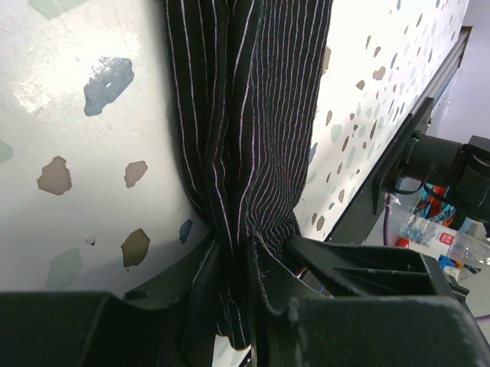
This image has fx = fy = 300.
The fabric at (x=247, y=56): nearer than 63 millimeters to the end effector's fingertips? no
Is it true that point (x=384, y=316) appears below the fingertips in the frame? yes
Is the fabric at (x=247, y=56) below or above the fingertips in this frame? above
